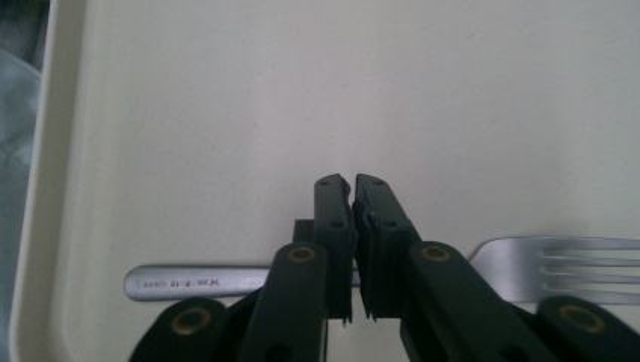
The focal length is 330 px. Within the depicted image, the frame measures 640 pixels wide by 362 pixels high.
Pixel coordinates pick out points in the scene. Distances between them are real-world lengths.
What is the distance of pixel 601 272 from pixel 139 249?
0.181m

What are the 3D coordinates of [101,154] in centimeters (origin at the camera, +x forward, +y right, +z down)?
(13.8, -9.2, -1.1)

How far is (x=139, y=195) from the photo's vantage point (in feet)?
0.443

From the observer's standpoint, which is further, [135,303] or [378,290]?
[135,303]

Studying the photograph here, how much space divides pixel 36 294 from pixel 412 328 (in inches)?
5.58

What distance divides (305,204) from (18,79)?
137 mm

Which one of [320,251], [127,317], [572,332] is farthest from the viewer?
[127,317]

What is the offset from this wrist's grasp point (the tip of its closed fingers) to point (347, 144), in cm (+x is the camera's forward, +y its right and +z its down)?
(2.2, 0.3, -2.2)

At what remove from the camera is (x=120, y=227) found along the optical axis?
13.4cm

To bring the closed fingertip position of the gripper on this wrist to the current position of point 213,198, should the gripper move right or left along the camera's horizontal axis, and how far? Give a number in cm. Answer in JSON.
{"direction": "left", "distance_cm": 5.2}

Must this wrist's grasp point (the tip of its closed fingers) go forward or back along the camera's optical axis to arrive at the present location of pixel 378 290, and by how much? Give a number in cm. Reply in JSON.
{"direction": "back", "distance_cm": 3.7}

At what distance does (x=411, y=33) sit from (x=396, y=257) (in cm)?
10.6

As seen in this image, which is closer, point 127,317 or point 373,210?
point 373,210

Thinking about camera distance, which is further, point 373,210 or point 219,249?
point 219,249

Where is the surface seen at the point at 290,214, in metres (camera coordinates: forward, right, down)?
(0.132, -0.012, 0.014)

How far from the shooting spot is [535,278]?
12.5 centimetres

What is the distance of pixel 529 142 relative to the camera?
13.2cm

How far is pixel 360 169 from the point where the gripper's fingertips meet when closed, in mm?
25

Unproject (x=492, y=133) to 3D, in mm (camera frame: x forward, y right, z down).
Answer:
(133, 71, -19)

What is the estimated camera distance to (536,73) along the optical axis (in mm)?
136

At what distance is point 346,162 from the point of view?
134 mm

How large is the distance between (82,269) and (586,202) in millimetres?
203

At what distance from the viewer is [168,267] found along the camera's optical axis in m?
0.131

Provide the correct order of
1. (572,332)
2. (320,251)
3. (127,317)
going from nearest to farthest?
(572,332) < (320,251) < (127,317)

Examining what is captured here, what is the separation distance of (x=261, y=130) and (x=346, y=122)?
0.116ft

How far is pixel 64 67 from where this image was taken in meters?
0.136

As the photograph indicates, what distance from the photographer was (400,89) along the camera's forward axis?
0.449 ft
